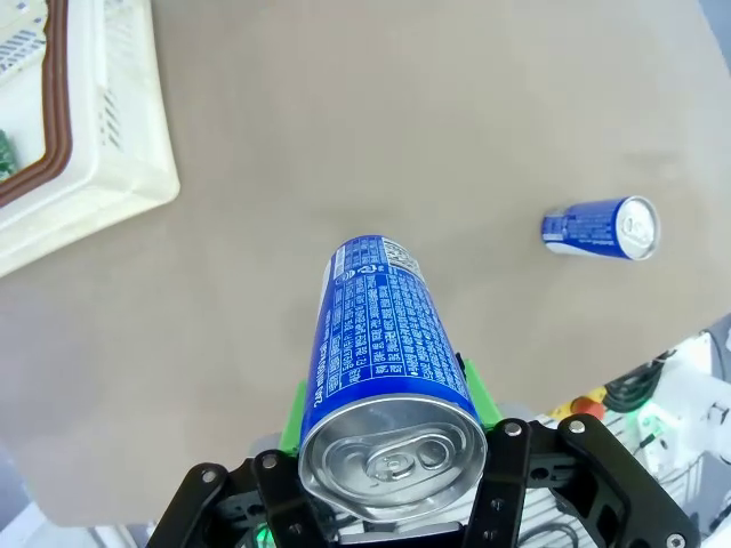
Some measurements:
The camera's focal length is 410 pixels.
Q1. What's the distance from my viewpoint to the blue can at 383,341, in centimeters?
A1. About 12.1 centimeters

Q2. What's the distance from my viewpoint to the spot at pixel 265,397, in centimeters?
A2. About 40.4 centimeters

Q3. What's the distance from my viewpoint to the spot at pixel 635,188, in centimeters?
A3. About 42.8 centimeters

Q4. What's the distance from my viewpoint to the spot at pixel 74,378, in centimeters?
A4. About 37.8 centimeters

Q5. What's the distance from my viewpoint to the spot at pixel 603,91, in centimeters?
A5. About 41.0 centimeters

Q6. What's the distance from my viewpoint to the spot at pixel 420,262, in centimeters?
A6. About 40.7 centimeters

